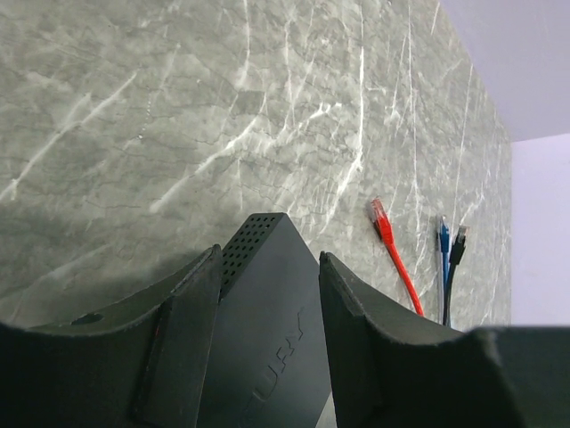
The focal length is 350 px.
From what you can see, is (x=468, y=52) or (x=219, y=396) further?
(x=468, y=52)

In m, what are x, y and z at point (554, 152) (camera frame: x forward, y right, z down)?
(0.742, 0.583, -0.136)

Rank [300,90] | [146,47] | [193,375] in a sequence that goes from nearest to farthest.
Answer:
[193,375]
[146,47]
[300,90]

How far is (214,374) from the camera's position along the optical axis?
0.141 metres

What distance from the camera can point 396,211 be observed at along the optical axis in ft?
1.060

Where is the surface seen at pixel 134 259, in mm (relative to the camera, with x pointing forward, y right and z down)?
(142, -61, 18)

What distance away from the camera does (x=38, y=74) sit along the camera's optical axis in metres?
0.119

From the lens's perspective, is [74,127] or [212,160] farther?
[212,160]

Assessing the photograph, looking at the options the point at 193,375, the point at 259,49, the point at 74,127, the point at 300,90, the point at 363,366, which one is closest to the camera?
the point at 363,366

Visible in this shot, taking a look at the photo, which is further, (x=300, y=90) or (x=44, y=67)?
(x=300, y=90)

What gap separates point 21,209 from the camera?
115 millimetres

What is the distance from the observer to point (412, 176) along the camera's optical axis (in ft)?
1.160

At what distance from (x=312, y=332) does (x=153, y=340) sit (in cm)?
12.5

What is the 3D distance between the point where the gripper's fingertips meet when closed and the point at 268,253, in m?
0.017

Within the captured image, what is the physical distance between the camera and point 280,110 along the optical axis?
0.687 feet

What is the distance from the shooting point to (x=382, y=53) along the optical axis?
0.312 m

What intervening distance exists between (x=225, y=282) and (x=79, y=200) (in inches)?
2.59

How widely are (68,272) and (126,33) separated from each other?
3.86 inches

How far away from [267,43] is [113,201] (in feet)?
0.426

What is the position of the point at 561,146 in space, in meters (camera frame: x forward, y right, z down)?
(0.737, 0.594, -0.149)

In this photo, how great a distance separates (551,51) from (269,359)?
0.599 meters

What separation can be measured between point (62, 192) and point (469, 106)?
556 mm

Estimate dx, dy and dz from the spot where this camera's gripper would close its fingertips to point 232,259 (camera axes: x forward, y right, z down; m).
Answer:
(0.013, -0.018, 0.002)

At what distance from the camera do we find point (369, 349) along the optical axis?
6.5 centimetres

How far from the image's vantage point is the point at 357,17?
281 millimetres

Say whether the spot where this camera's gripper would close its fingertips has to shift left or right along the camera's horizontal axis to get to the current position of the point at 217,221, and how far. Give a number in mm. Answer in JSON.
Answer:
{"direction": "left", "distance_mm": 27}

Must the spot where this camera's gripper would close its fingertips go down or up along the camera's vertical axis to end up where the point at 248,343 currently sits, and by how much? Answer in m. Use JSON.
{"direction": "down", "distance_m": 0.039}
